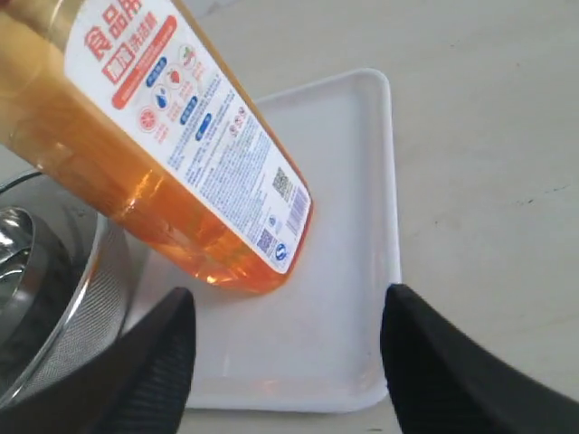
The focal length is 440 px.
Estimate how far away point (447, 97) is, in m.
0.332
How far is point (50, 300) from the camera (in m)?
0.320
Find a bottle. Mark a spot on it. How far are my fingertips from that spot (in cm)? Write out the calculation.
Where the fingertips would meet: at (286, 316), depth ≈ 12.0 cm
Bottle: at (123, 104), depth ≈ 17.8 cm
Forward = object depth − fingertip depth = 17.8 − 12.0 = 5.8 cm
Right of the fingertips ≈ -6.5 cm
Down from the fingertips ≈ -6.9 cm
Total distance = √(forward² + right² + down²) = √(5.8² + (-6.5)² + (-6.9)²) = 11.1 cm
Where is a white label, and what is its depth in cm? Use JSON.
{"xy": [136, 58], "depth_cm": 18.1}
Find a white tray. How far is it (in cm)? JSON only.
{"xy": [296, 348], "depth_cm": 26.7}
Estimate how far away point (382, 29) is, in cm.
41.9
